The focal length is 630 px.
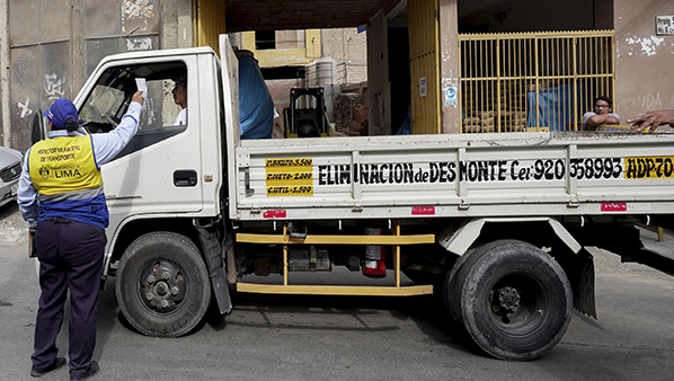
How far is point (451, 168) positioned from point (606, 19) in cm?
722

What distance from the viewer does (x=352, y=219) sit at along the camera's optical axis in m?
5.01

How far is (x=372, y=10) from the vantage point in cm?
1389

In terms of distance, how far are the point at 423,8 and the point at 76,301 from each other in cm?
837

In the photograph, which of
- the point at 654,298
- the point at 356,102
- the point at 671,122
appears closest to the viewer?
the point at 671,122

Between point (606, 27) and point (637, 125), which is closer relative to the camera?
point (637, 125)

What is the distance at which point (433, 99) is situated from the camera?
1060cm

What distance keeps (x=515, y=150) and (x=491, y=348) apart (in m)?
1.50

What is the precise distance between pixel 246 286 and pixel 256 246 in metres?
0.42

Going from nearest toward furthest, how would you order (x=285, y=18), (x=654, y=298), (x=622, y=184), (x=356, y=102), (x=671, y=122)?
(x=671, y=122) < (x=622, y=184) < (x=654, y=298) < (x=285, y=18) < (x=356, y=102)

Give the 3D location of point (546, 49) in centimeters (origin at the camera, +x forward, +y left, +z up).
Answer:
(1039, -343, 232)

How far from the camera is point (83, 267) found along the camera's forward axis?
4268 mm

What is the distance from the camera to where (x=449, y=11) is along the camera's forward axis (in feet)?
34.0

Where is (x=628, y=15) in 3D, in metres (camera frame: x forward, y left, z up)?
(10.21, -4.69, 2.82)

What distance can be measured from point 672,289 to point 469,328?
156 inches

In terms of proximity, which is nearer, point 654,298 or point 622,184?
point 622,184

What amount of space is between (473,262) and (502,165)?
76cm

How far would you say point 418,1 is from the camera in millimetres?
11113

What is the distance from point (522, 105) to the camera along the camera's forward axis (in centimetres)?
1031

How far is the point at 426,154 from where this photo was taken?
4.82 m

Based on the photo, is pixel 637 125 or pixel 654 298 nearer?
pixel 637 125

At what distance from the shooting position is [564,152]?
4.76 m

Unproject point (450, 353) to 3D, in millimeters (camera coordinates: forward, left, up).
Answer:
(4873, -877, -1261)
